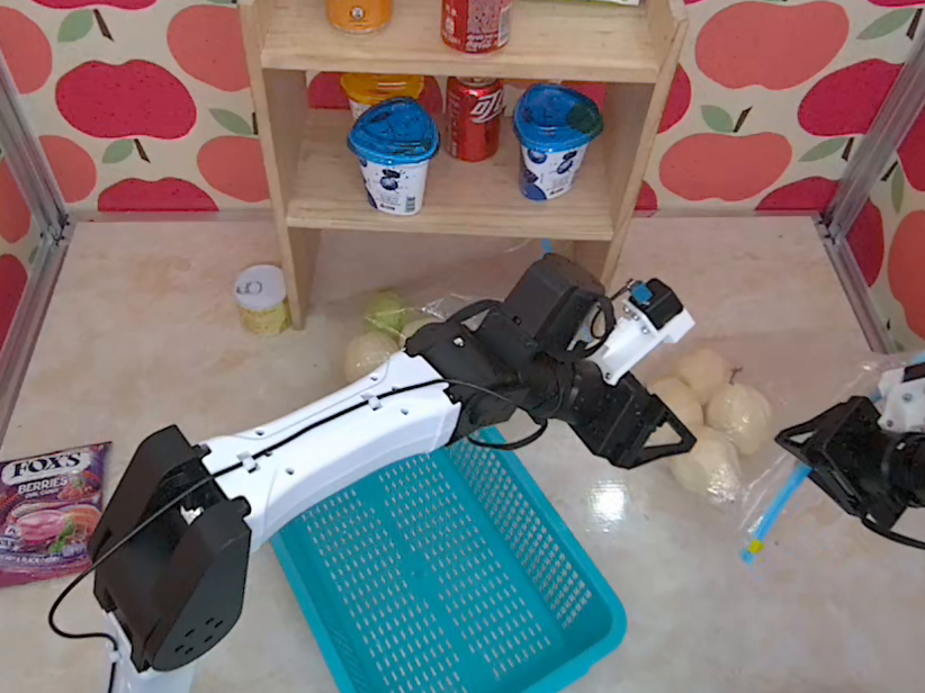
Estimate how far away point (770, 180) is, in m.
1.235
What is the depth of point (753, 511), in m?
0.786
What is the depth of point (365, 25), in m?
0.777
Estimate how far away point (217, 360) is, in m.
1.078
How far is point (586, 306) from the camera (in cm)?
63.4
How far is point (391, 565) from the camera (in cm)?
90.3
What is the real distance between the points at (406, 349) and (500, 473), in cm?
33.2
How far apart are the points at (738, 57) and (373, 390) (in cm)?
78.6
